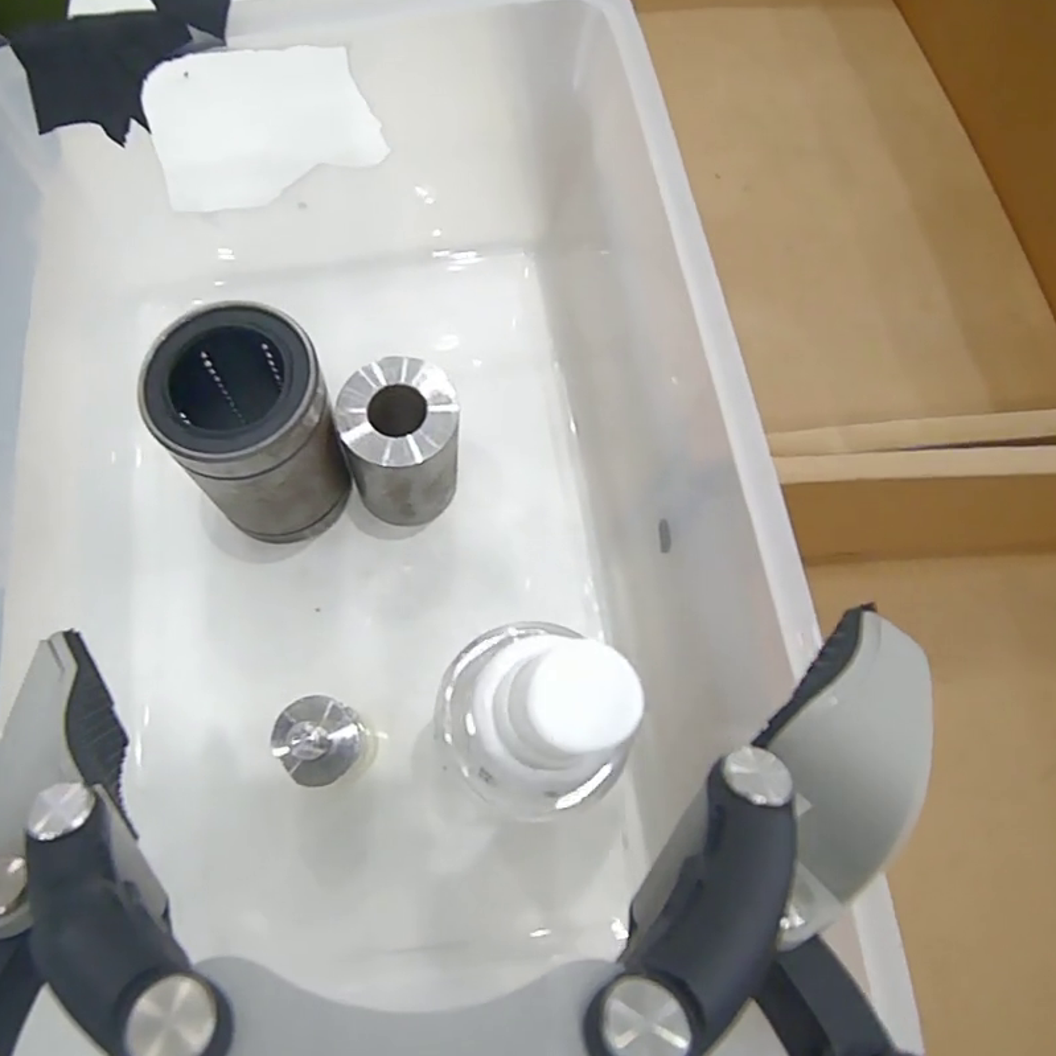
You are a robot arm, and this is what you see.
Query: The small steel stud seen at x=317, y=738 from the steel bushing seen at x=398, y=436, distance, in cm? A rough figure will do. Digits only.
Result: 10
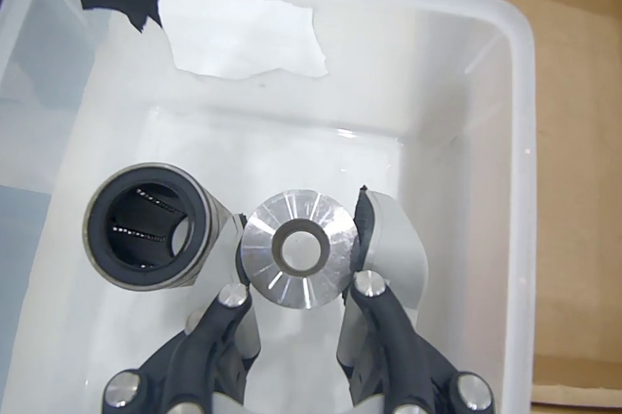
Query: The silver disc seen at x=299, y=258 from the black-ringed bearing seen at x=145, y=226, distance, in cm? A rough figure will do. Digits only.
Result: 8
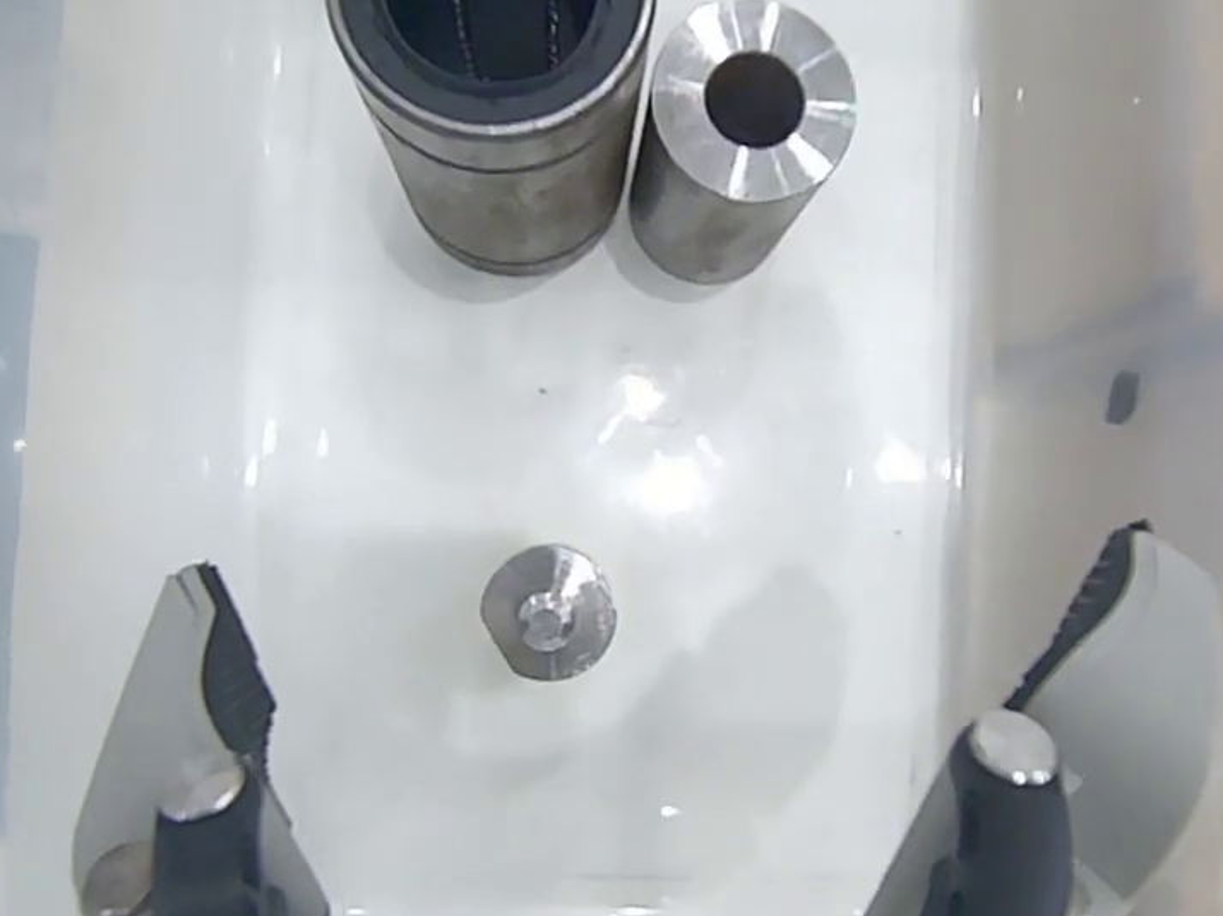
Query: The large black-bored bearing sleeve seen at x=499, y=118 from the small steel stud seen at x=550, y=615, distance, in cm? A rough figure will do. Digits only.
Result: 8
